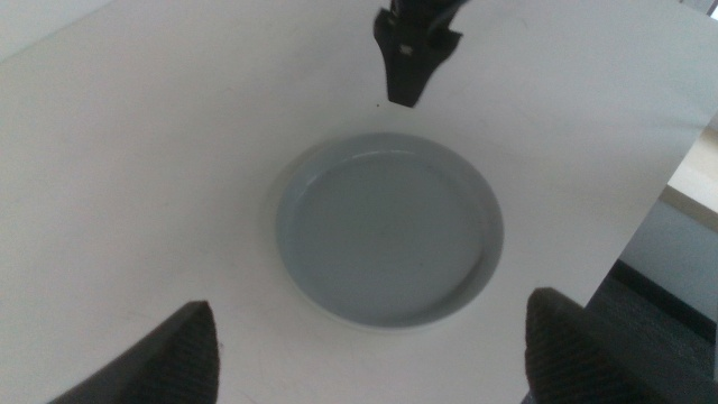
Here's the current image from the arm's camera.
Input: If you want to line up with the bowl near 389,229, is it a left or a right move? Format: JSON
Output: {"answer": "right"}
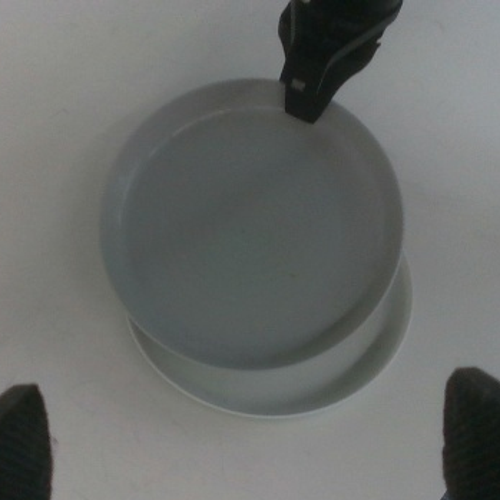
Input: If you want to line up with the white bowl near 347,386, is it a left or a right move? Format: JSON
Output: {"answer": "right"}
